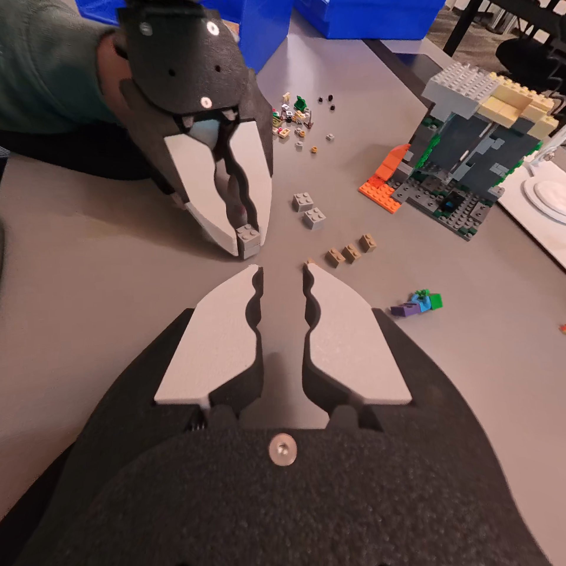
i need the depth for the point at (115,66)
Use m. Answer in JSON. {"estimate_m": 0.164}
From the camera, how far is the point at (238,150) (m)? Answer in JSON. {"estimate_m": 0.175}
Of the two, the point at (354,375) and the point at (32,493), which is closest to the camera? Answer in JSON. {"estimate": "point at (354,375)"}
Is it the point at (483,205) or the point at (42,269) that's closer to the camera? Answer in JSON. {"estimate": "point at (42,269)"}
